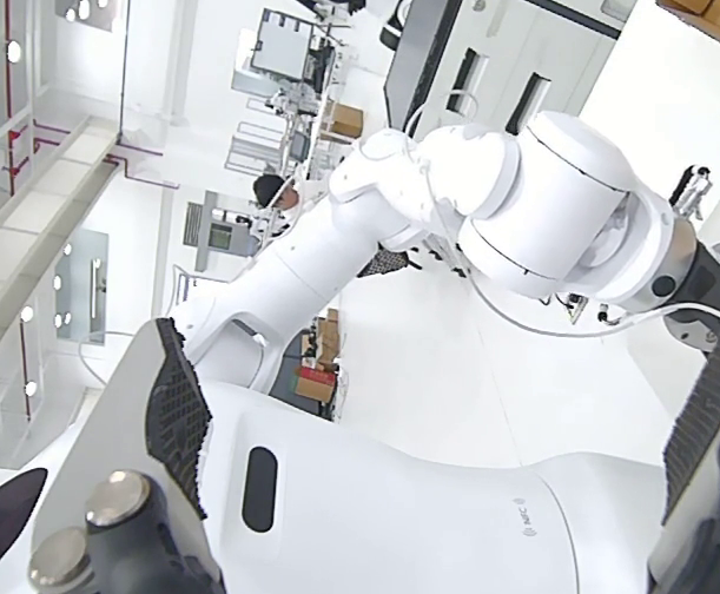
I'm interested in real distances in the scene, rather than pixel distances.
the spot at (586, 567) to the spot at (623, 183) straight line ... 0.3 meters
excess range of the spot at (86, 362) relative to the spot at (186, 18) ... 1.1 meters
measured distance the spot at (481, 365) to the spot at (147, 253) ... 4.0 meters
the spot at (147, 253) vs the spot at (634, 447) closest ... the spot at (634, 447)
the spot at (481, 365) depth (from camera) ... 2.8 meters
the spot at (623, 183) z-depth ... 0.3 meters
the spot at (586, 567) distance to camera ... 0.4 meters
